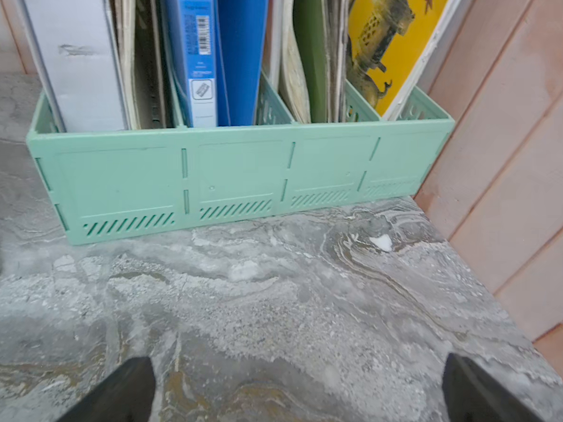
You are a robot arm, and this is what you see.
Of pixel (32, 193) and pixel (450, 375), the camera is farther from pixel (32, 193).
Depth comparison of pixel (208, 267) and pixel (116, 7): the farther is pixel (208, 267).
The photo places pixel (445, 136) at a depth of twenty-nine centimetres.
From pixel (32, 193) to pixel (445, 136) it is thirty-seven centimetres.
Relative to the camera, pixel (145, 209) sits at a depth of twenty-four centimetres.
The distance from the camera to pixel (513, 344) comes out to twenty-six centimetres.
